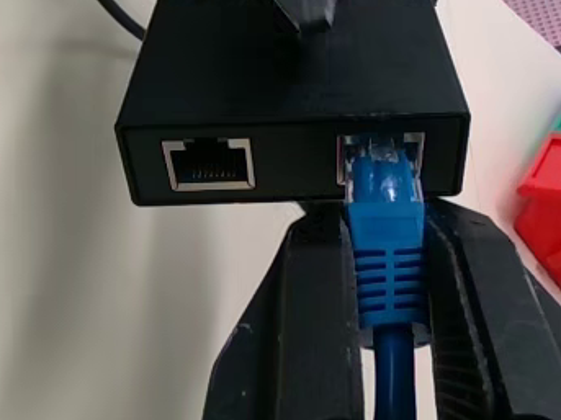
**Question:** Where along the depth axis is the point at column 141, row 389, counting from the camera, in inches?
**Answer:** Approximately 8.3 inches.

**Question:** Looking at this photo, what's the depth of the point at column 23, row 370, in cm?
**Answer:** Roughly 19.1 centimetres from the viewpoint.

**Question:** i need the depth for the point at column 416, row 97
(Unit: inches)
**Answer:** 4.3 inches or so.

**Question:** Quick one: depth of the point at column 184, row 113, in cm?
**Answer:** Approximately 11.0 centimetres.

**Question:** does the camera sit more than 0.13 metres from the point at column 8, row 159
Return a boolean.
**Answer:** true

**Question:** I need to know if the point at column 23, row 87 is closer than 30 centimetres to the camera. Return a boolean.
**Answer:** true

